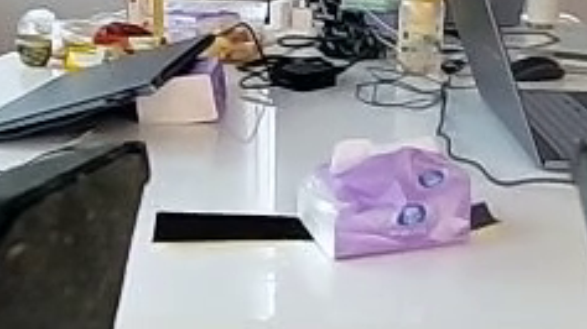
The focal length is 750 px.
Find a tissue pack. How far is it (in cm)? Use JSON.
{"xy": [377, 201], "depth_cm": 57.2}
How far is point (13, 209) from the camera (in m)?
0.07
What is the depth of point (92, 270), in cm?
8.6
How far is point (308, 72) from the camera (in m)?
1.09
